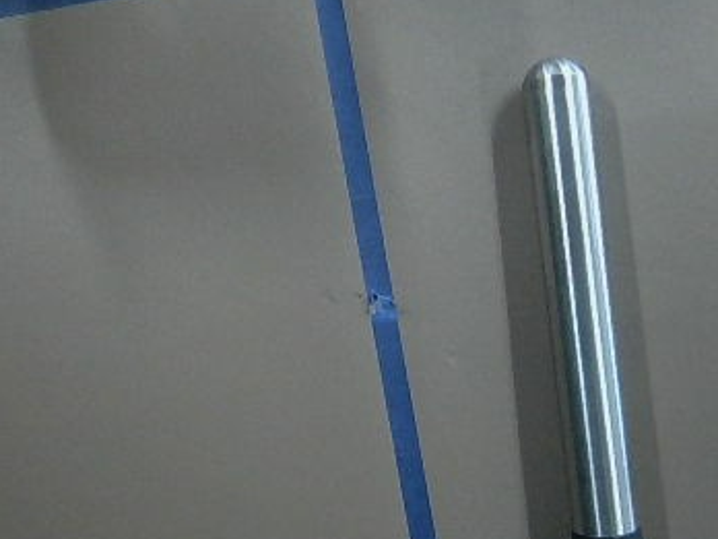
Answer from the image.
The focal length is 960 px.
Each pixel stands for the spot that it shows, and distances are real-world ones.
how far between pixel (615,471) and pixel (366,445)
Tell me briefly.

Just about 3.6 in.

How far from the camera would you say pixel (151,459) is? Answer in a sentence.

The camera is 14.4 in from pixel (151,459).

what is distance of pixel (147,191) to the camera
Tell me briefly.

14.2 in from the camera.

